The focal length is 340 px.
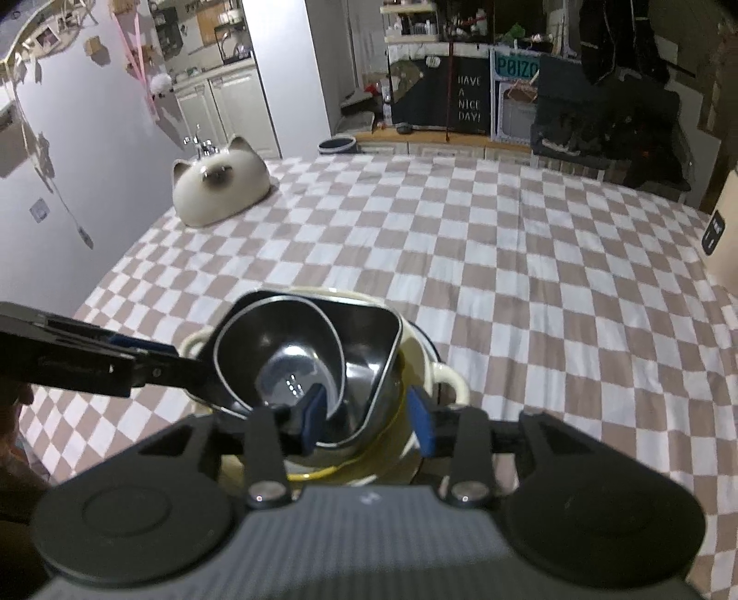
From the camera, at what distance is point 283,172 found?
2.036ft

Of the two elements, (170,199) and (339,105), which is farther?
(339,105)

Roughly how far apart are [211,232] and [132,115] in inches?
32.70

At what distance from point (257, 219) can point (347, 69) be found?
2.12 m

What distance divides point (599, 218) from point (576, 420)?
335 mm

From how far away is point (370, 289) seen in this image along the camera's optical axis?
379 millimetres

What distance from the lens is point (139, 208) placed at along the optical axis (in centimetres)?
97.4

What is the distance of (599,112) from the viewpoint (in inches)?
48.33

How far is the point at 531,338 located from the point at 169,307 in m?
0.44

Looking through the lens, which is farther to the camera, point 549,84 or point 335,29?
point 335,29

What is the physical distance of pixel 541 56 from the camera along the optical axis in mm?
1193

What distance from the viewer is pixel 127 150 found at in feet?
2.81

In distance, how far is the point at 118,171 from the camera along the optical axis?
84.7 cm

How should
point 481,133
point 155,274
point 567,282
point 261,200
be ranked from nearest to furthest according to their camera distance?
point 567,282
point 155,274
point 261,200
point 481,133

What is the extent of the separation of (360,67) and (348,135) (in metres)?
0.60

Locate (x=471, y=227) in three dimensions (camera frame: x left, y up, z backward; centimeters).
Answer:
(-13.5, 11.4, -43.0)

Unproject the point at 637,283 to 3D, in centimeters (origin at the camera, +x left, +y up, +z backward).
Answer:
(-33.3, 3.8, -32.9)

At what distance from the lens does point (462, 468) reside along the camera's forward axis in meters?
0.06

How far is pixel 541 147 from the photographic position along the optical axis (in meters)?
1.32

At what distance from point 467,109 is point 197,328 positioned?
6.414 ft

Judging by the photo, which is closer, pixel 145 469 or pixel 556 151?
pixel 145 469

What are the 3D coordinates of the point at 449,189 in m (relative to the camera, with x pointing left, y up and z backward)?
(-0.124, 0.193, -0.498)

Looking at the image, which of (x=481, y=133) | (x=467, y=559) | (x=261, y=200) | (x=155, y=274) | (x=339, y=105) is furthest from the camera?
(x=339, y=105)
